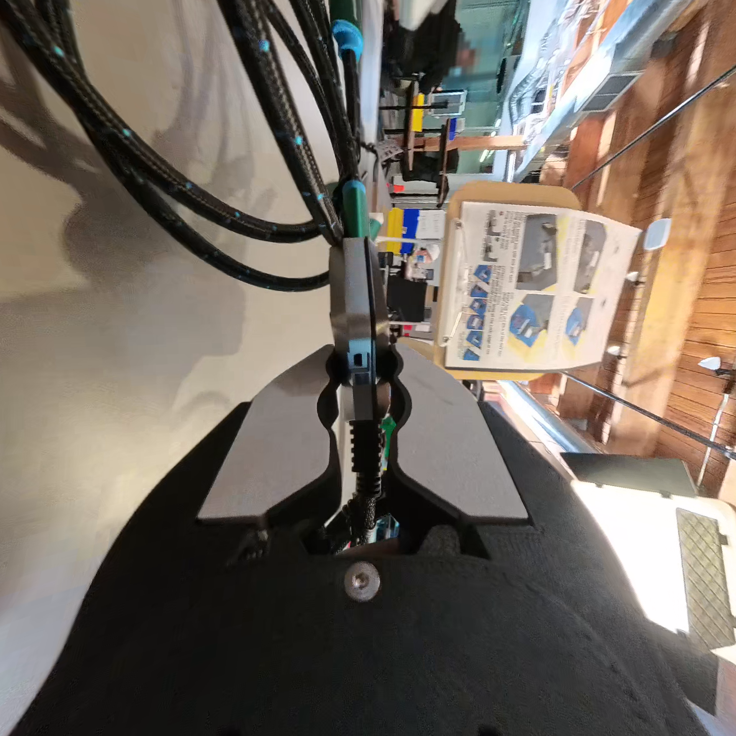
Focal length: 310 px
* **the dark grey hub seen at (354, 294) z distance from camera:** 10.6 centimetres
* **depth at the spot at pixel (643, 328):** 294.1 centimetres
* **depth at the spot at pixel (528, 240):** 52.9 centimetres
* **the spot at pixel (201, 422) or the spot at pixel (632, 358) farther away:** the spot at pixel (632, 358)
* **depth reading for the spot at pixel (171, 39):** 12.6 centimetres
